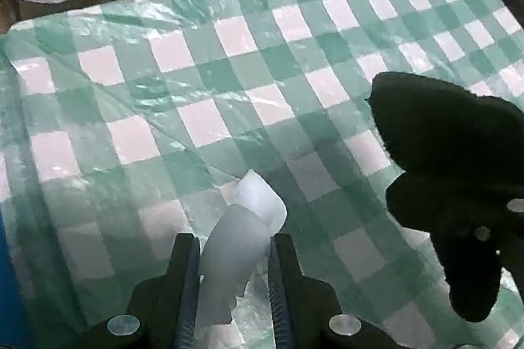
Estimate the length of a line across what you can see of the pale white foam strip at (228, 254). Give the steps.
Real size: about 1.7 cm
Opposite edges: (205, 243), (258, 269)
Size in pixels = sqrt((258 - 205)^2 + (269 - 243)^2) = 59 px
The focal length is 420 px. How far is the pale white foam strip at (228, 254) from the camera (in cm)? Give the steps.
Depth = focal length * real size / size in pixels = 420 * 1.7 / 59 = 12.1 cm
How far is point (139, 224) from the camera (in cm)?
26.0
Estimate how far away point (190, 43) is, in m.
0.34
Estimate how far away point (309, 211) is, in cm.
29.8
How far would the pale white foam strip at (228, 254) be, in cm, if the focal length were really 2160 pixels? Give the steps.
Depth = focal length * real size / size in pixels = 2160 * 1.7 / 59 = 62.2 cm
